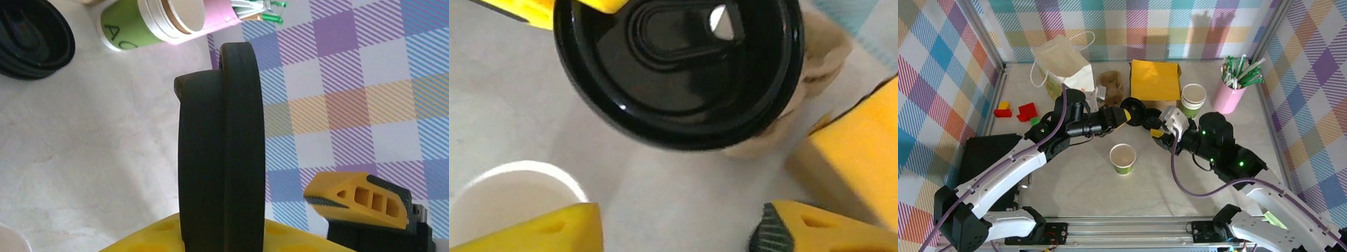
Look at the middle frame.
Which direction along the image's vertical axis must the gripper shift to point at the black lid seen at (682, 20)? up
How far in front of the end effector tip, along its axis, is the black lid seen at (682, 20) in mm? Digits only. 86
